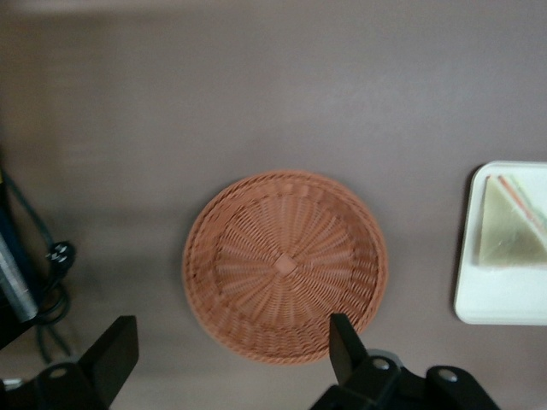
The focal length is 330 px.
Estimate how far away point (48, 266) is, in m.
0.524
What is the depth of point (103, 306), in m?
0.539
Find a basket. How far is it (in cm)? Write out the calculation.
Pixel: (285, 249)
Opposite edges: (201, 322), (367, 209)
Size in pixels = √((367 − 201)² + (322 − 209)²) = 201 px
Real size ≈ 29.2 cm
Depth = focal length × real size ÷ size in pixels = 330 × 29.2 ÷ 201 = 47.9 cm
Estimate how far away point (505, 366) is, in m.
0.575
